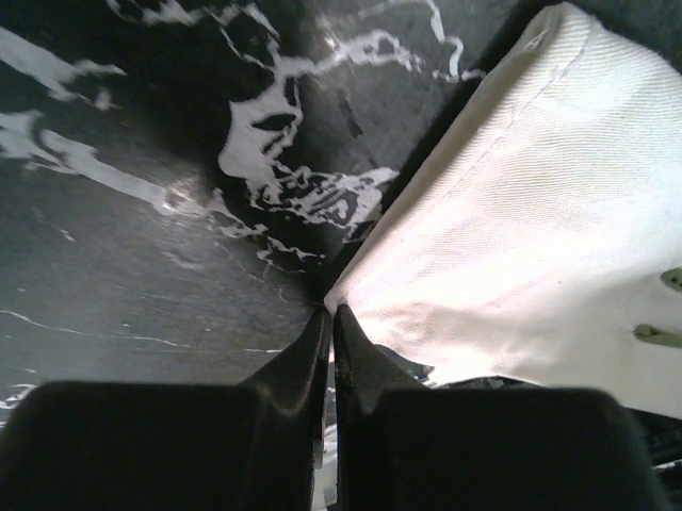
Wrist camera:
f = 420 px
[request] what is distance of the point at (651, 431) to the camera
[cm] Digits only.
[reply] 21.4
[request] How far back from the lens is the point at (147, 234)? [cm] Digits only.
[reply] 9.9
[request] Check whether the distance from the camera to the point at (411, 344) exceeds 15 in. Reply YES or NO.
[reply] NO
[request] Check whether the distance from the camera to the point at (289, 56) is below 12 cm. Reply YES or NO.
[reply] YES
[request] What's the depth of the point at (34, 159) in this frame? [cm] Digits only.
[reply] 7.6
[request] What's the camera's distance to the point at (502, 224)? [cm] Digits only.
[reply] 12.1
